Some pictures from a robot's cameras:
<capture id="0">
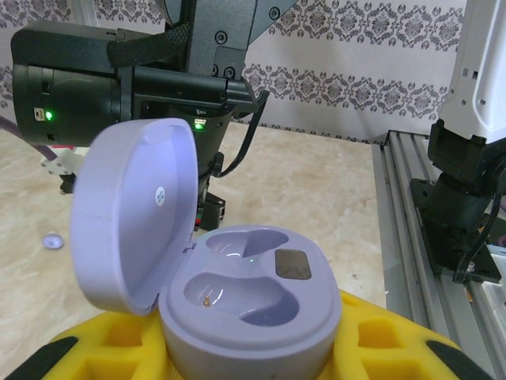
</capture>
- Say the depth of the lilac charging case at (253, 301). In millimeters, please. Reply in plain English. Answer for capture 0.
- From where the picture was taken, the lilac charging case at (253, 301) is about 75 millimetres away.
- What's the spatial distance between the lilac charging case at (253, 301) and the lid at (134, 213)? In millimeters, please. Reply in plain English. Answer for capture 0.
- The actual distance between the lilac charging case at (253, 301) and the lid at (134, 213) is close to 34 millimetres.
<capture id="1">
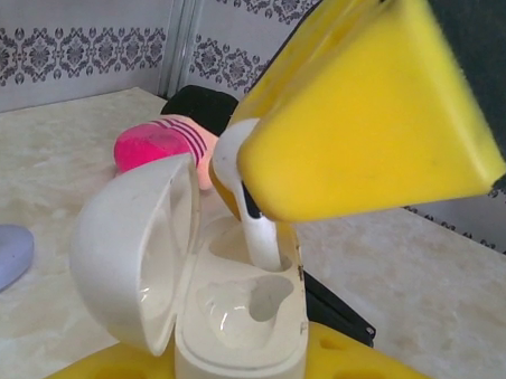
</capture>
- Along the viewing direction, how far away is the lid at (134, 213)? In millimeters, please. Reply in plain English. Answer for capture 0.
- Looking through the camera, the lid at (134, 213) is about 68 millimetres away.
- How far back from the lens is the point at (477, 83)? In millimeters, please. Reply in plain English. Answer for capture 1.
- From the lens, the point at (477, 83) is about 65 millimetres away.
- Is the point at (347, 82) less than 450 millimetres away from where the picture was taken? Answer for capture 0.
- no
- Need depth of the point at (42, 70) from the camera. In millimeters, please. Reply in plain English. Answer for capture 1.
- The camera's distance to the point at (42, 70) comes out to 576 millimetres.
